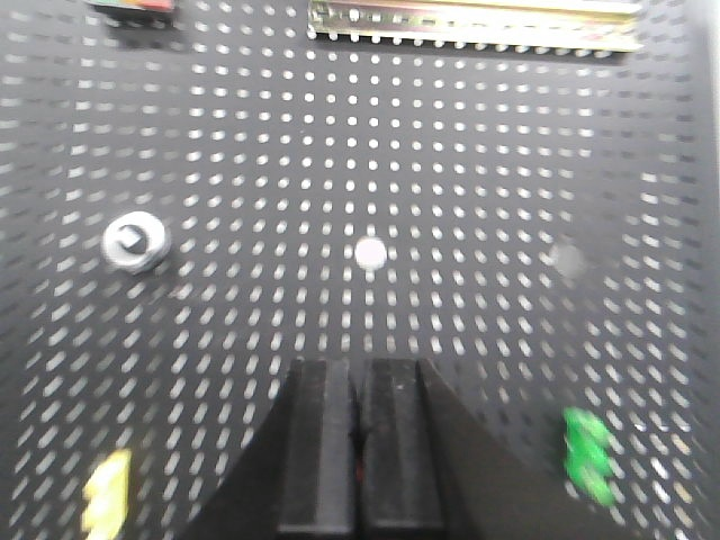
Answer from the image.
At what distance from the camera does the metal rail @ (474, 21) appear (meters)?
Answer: It's about 0.417 m away.
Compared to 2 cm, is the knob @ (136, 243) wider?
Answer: Yep.
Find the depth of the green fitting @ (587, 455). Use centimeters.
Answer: Approximately 36.0 cm.
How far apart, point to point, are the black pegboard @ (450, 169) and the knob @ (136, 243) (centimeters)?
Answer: Somewhere around 22.2 cm.
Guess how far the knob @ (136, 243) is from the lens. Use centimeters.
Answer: Estimated at 35.8 cm.
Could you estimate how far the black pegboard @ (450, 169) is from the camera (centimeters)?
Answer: It's about 40.8 cm away.
